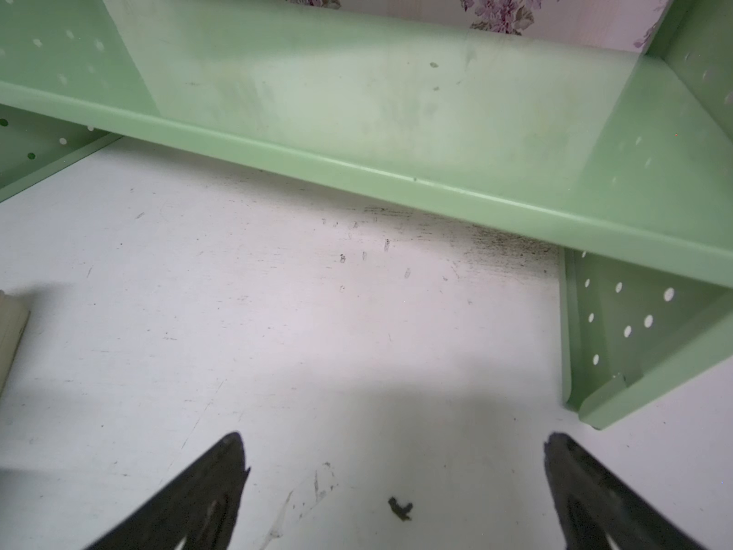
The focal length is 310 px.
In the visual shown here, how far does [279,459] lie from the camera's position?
16.2cm

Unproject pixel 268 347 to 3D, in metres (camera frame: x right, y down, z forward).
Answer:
(-0.061, 0.042, 0.201)

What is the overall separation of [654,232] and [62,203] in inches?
16.29

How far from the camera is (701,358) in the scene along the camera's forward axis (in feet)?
0.33

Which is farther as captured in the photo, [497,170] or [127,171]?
[127,171]

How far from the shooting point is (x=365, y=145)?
0.375 feet

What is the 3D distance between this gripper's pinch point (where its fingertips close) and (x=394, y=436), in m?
0.08

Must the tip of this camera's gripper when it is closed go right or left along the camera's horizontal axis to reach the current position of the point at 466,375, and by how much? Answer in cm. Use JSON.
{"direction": "right", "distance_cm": 5.4}

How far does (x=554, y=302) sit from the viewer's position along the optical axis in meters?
0.21

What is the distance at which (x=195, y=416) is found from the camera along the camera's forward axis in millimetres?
176

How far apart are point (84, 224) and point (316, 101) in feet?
0.84

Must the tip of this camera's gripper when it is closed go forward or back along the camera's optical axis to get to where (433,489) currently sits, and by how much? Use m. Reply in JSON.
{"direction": "forward", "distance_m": 0.055}

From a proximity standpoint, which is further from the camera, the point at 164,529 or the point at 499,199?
the point at 499,199

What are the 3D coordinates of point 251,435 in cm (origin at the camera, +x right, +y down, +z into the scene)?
(-6.0, 7.9, 16.9)

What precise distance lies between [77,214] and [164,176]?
0.07 meters

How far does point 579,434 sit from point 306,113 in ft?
0.67

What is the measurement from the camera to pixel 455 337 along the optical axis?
20.1 centimetres

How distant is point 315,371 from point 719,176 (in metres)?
0.20

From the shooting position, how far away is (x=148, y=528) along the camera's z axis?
66mm

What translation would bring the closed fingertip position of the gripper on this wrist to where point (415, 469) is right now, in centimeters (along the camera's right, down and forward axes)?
(1.8, 4.2, 6.0)

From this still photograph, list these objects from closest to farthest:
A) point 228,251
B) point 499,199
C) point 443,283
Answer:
point 499,199, point 443,283, point 228,251

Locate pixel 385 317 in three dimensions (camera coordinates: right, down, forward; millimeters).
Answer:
(14, 27, 211)

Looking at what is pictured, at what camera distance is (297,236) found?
0.26 meters

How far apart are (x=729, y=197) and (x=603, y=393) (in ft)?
0.31

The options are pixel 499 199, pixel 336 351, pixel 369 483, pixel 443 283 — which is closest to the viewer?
pixel 499 199

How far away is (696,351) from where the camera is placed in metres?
0.10
